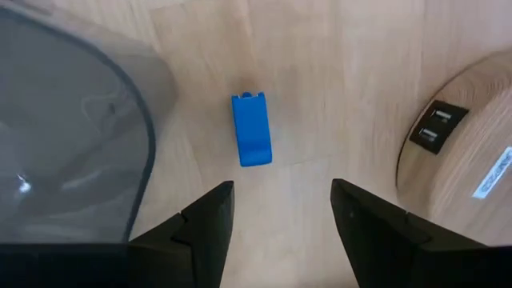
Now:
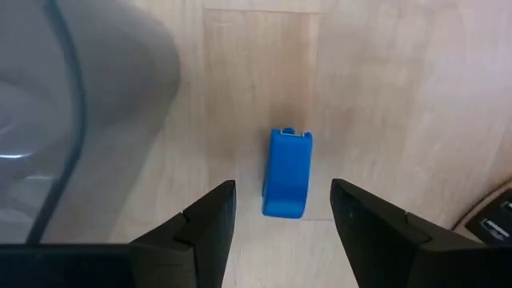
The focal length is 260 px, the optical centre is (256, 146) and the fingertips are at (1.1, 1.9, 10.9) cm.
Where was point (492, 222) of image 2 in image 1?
[426, 129]
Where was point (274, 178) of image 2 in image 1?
[242, 136]
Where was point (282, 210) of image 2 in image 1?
[255, 160]
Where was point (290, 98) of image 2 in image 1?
[239, 67]
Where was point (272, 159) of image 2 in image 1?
[237, 121]
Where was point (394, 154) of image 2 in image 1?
[338, 95]
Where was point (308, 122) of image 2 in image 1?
[259, 84]
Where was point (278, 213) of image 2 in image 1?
[253, 162]
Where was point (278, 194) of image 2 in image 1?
[249, 148]
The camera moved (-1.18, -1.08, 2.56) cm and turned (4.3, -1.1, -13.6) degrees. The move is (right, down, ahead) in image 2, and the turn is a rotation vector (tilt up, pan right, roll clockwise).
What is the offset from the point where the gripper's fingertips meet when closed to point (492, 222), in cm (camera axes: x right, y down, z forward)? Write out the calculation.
Same point in image 1: (426, 129)
Lens distortion: small
Corrected for the turn = (426, 129) rotated by (-4.3, 1.1, 13.6) degrees = (431, 190)
Shift in x = 431 - 492 = -61 px
Pixels from centre = 431 - 256 = 175 px
Depth = (focal length * move right - pixels from centre * move ahead) / shift = (260 * (-1.18) - 175 * 2.56) / (-61) = (-306.8 - 448) / (-61) = -754.8 / (-61) = 12.4 cm
Right of the camera = (x - centre x) * depth / focal length = (492 - 256) * 12.4 / 260 = 11.3 cm
Down from the camera = (y - centre y) * depth / focal length = (222 - 146) * 12.4 / 260 = 3.6 cm
Offset = (right, down, depth) - fingertips = (11.3, 3.6, 12.4) - (1.1, 1.9, 10.9) = (10.2, 1.7, 1.5) cm
Would the fingertips close on that exact spot? no
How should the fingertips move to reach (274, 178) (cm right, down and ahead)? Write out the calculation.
Same point in image 1: (242, 136)
Lens distortion: small
Corrected for the turn = (242, 136) rotated by (-4.3, 1.1, 13.6) degrees = (247, 153)
Shift in x = 247 - 274 = -27 px
Pixels from centre = 247 - 256 = -9 px
Depth = (focal length * move right - pixels from centre * move ahead) / shift = (260 * (-1.18) - (-9) * 2.56) / (-27) = (-306.8 - (-23.04)) / (-27) = -283.76 / (-27) = 10.5 cm
Right of the camera = (x - centre x) * depth / focal length = (274 - 256) * 10.5 / 260 = 0.7 cm
Down from the camera = (y - centre y) * depth / focal length = (178 - 146) * 10.5 / 260 = 1.3 cm
Offset = (right, down, depth) - fingertips = (0.7, 1.3, 10.5) - (1.1, 1.9, 10.9) = (-0.4, -0.6, -0.4) cm
Would the fingertips close on that exact spot? yes
